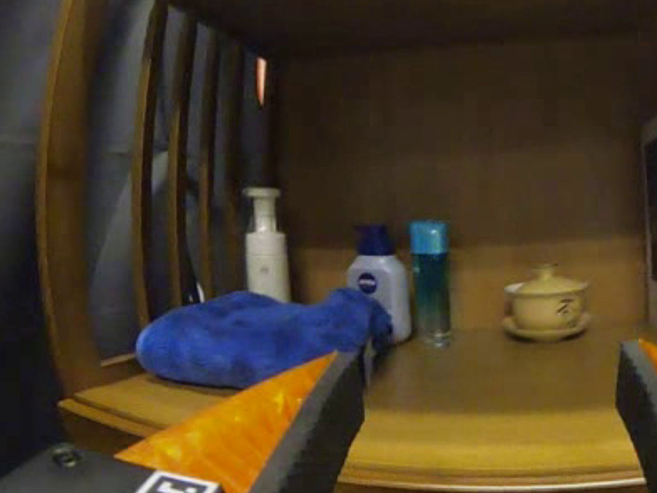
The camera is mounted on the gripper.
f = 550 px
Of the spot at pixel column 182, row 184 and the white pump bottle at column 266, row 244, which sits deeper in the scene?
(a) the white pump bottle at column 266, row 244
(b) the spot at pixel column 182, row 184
a
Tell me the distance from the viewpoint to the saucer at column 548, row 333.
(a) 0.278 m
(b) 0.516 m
b
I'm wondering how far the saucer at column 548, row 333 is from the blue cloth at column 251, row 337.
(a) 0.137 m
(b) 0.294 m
b
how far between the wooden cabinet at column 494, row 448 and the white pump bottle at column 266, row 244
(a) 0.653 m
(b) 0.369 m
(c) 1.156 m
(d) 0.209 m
b
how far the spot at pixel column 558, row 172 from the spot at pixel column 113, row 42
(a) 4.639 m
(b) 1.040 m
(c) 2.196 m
b
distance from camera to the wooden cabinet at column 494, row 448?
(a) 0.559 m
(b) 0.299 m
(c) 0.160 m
b
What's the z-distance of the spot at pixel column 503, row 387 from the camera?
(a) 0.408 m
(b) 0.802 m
a
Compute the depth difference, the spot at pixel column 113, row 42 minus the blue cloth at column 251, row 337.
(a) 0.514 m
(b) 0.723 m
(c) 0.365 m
b
